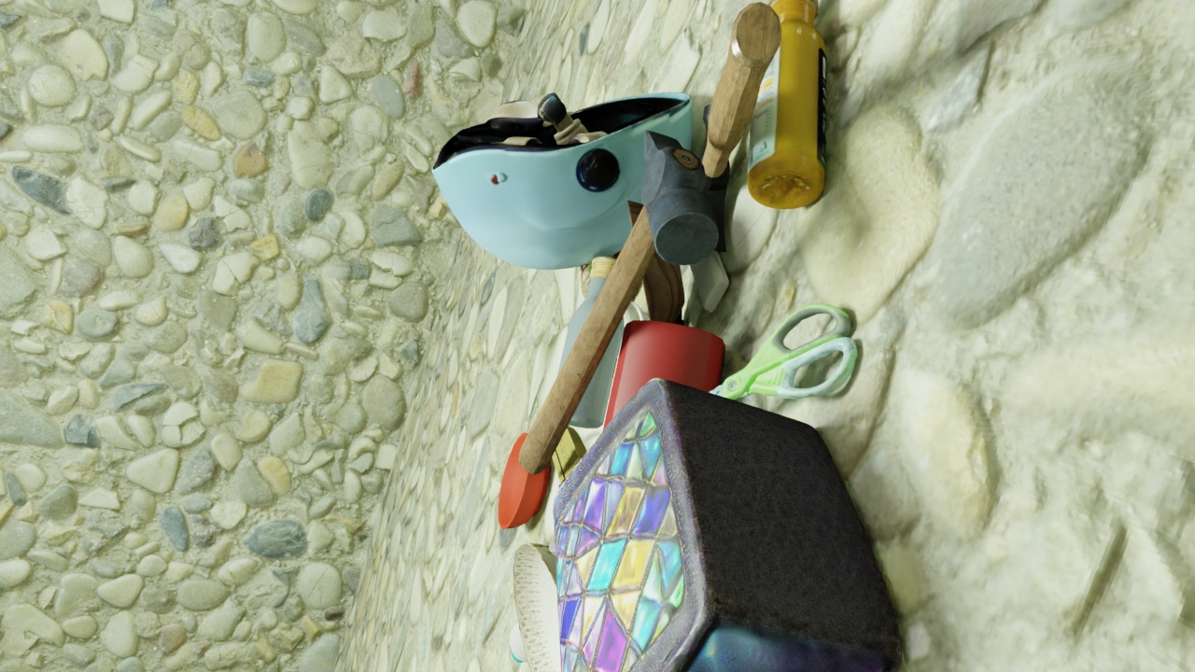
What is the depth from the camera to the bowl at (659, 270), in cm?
71.3
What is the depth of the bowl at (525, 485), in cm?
107.1
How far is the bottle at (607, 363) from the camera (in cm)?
81.7
